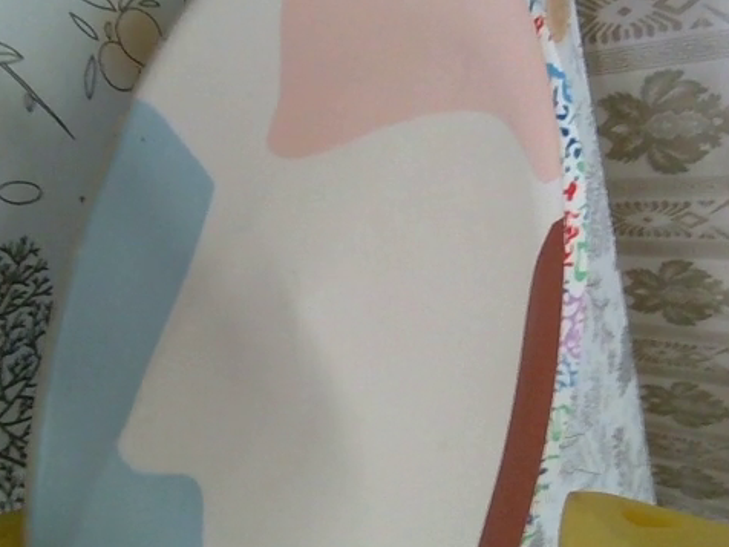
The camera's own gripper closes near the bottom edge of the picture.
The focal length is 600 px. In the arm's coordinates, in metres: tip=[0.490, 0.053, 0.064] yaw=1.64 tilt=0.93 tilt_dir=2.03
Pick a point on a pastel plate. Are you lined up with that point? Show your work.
Pastel plate: pixel (296, 394)
Spot straight below the gripper: (184, 472)
Error right in the picture ≈ 0.037 m
Error up in the picture ≈ 0.005 m
Picture right, in the arm's axes = (cos(yaw), sin(yaw)) = (cos(1.64), sin(1.64)) = (-0.069, 0.998)
Picture up, in the arm's axes = (-sin(yaw), cos(yaw)) = (-0.998, -0.069)
Move = error right · picture right + error up · picture up = 0.037 · (-0.069, 0.998) + 0.005 · (-0.998, -0.069) = (-0.008, 0.037) m
Target = tip + move = (0.490, 0.053) + (-0.008, 0.037) = (0.482, 0.090) m
Length of the move = √((-0.008)² + 0.037²) = 0.038 m
Lined up (within 0.02 m)? 0.038 ≥ 0.02, so no
